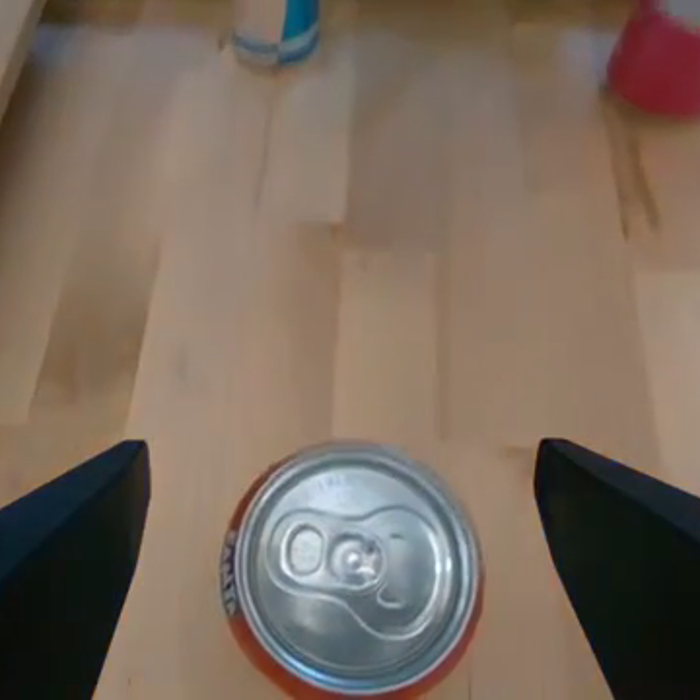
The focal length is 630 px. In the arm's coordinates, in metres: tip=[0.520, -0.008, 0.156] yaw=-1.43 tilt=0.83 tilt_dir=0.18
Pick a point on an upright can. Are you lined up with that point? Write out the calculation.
Upright can: pixel (350, 570)
Going straight down, the gripper lands at: (327, 520)
Error right in the picture ≈ 0.005 m
Error up in the picture ≈ -0.011 m
Picture right, in the arm's axes = (cos(yaw), sin(yaw)) = (cos(-1.43), sin(-1.43)) = (0.140, -0.990)
Picture up, in the arm's axes = (-sin(yaw), cos(yaw)) = (0.990, 0.140)
Move = error right * picture right + error up * picture up = 0.005 * (0.140, -0.990) + (-0.011) * (0.990, 0.140) = (-0.010, -0.006) m
New position = tip + move = (0.520, -0.008) + (-0.010, -0.006) = (0.510, -0.014) m
Distance to move = sqrt((-0.010)^2 + (-0.006)^2) = 0.012 m
Lined up (within 0.02 m)? 0.012 < 0.02, so yes
